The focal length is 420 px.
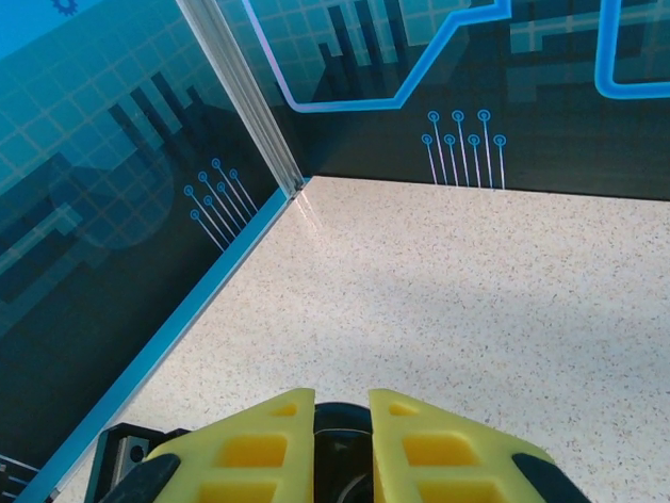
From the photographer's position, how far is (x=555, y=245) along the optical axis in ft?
1.746

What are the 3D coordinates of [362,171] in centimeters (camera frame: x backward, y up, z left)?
(-77.0, 14.8, -5.1)

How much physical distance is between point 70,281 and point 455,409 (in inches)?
21.10

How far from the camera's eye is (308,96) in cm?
70.7

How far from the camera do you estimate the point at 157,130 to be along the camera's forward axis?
652 mm

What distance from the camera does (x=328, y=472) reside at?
0.285 feet

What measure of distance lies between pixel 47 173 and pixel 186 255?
246 mm

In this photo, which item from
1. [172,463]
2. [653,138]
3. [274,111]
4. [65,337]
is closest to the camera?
[172,463]

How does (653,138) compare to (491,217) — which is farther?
(491,217)

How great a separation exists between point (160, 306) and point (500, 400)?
545 mm

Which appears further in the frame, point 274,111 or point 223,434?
point 274,111

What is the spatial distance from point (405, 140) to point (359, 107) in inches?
3.55

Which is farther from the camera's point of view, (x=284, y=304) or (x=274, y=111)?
(x=274, y=111)

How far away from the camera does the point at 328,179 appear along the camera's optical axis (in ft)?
2.688

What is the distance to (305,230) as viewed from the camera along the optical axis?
0.735m

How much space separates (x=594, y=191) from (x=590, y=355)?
25.0 cm

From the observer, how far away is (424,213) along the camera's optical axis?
659 mm

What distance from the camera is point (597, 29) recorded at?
43.2 centimetres

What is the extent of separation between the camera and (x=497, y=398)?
1.404ft

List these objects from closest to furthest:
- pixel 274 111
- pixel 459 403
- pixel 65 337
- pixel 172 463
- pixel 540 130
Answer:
pixel 172 463 < pixel 459 403 < pixel 540 130 < pixel 65 337 < pixel 274 111

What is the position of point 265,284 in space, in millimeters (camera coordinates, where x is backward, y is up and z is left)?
(-675, -53, 112)

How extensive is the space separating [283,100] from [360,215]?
0.822 feet

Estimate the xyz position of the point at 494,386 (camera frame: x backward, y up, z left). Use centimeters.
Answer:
(-43.7, -14.3, -16.9)
